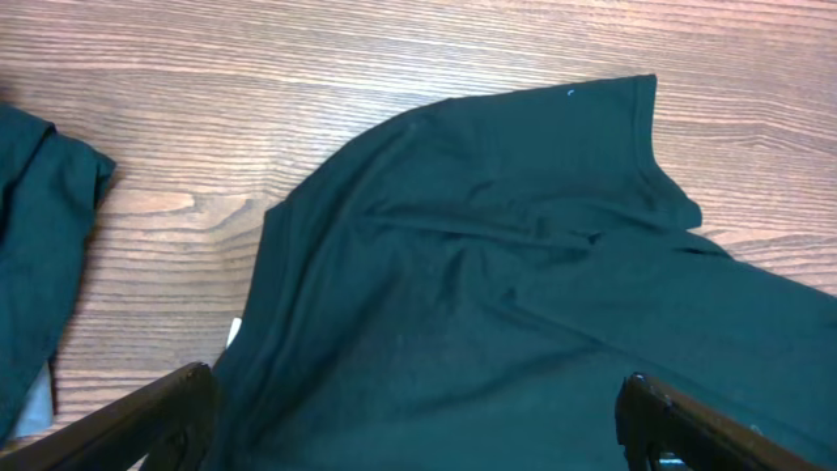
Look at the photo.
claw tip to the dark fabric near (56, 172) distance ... 254 mm
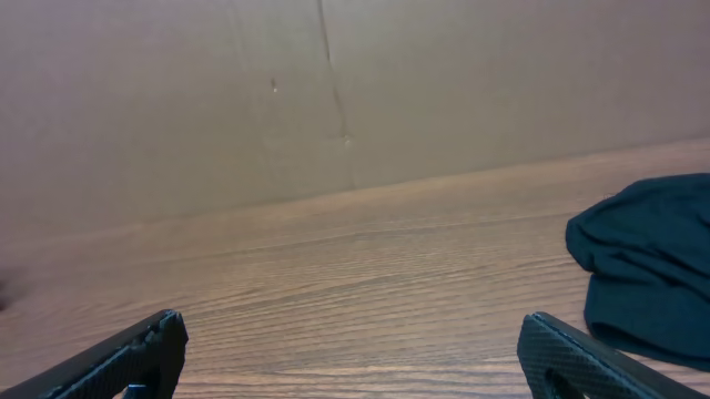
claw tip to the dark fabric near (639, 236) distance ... 397 mm
